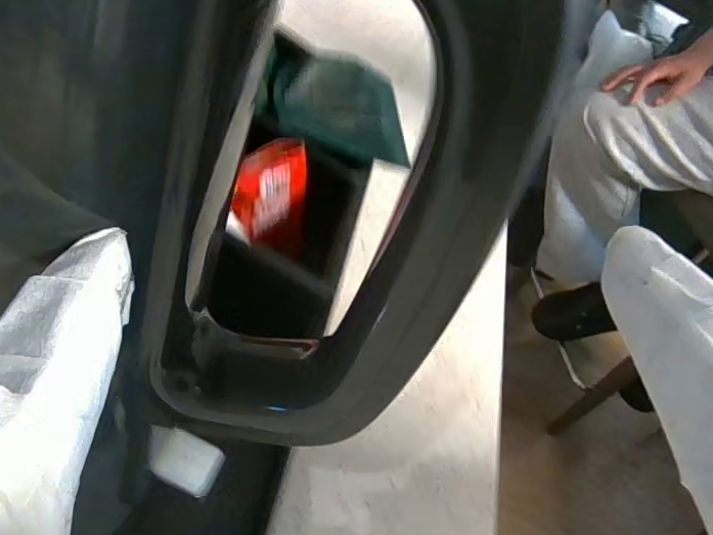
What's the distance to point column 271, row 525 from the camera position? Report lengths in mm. Roughly 276 millimeters.
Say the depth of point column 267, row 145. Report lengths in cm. Point column 267, row 145 sits about 32.1 centimeters away.
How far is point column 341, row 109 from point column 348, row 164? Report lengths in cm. Just about 3.5 centimeters.
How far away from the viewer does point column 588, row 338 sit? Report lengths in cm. Depth: 177.9 centimeters.
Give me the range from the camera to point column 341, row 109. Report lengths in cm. 35.3 centimeters or so.
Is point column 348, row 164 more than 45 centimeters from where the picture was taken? no
